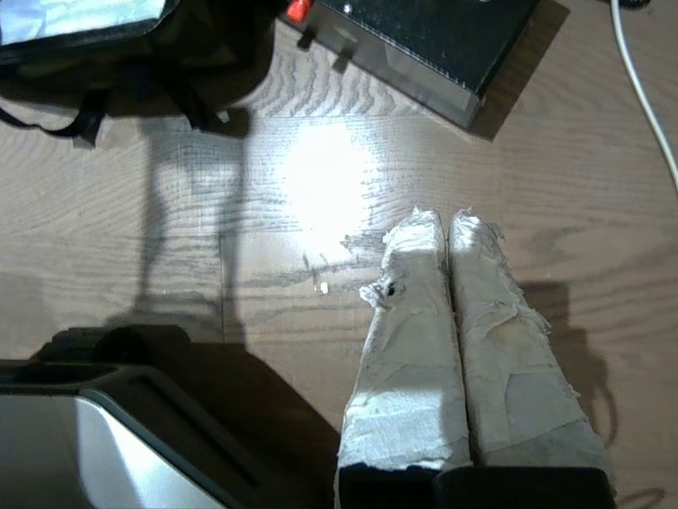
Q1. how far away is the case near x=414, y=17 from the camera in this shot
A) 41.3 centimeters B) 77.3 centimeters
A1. A)

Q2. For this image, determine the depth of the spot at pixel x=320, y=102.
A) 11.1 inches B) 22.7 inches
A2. B)

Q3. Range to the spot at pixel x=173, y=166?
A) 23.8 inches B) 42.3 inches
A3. A)

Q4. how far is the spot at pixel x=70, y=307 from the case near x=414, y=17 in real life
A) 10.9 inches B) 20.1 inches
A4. B)

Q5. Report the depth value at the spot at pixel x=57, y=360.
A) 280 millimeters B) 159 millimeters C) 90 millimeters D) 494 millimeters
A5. D)

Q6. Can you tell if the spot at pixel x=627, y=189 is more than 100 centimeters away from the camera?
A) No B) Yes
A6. A)

